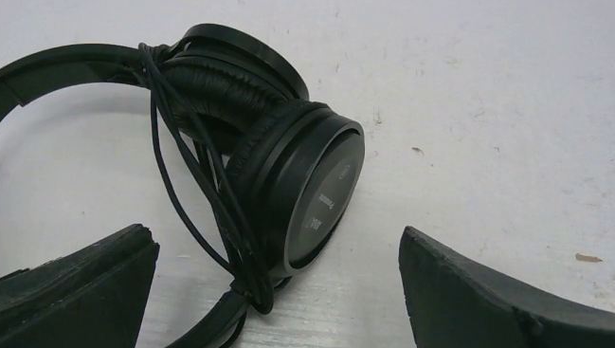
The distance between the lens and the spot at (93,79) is 20.3 cm.
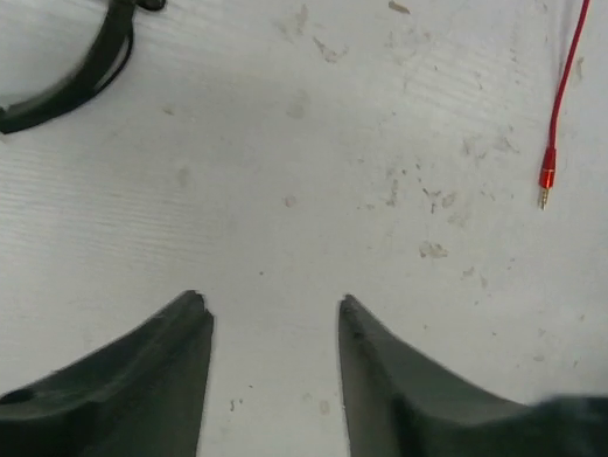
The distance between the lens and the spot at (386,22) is 25.6 cm.
